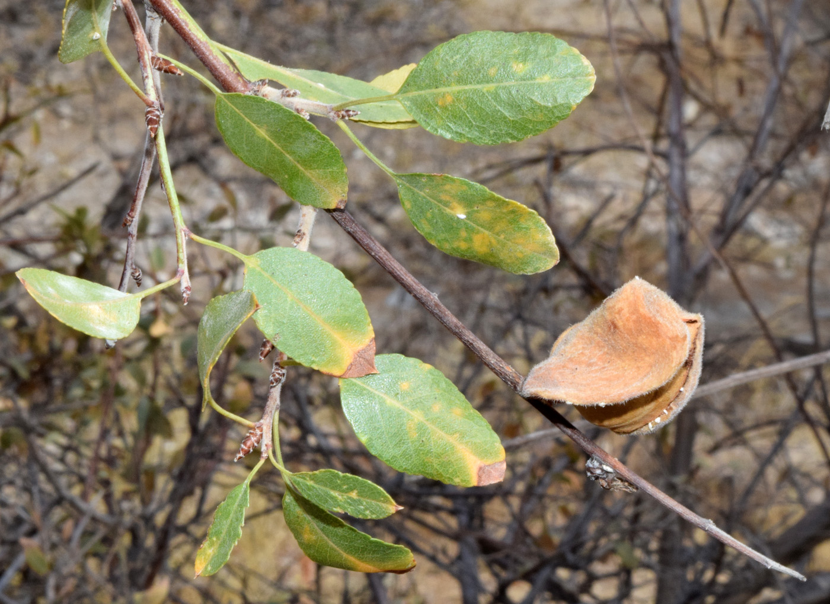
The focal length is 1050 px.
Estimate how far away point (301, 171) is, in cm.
9.7
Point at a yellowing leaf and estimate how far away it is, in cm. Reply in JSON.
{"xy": [421, 424], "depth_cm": 9.8}
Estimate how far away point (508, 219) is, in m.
0.099
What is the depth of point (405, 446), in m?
0.098
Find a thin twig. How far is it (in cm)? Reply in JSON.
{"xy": [539, 405], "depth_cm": 9.7}
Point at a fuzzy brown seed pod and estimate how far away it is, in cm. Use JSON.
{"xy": [626, 361], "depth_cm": 10.0}
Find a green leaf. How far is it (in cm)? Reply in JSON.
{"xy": [496, 86], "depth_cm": 9.5}
